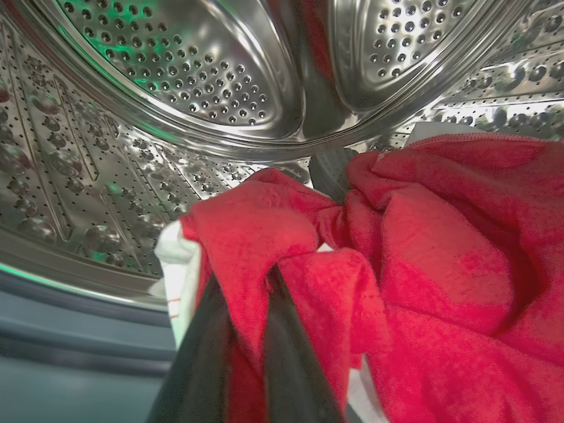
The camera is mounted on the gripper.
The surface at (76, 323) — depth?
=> Looks like 0.121 m.
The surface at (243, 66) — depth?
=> Looks like 0.336 m.
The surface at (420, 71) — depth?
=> Looks like 0.331 m.
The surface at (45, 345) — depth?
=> Looks like 0.109 m.
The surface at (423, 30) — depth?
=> Looks like 0.308 m.
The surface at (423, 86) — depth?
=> Looks like 0.335 m.
